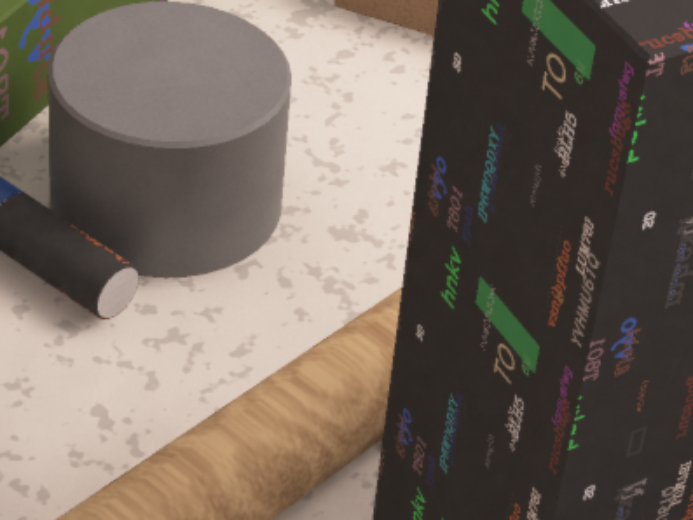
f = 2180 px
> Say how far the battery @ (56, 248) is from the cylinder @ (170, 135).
~0.038 m.
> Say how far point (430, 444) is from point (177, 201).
~0.110 m.
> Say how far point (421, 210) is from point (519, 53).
~0.054 m.
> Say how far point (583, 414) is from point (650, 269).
~0.031 m.
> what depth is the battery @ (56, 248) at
~0.500 m.
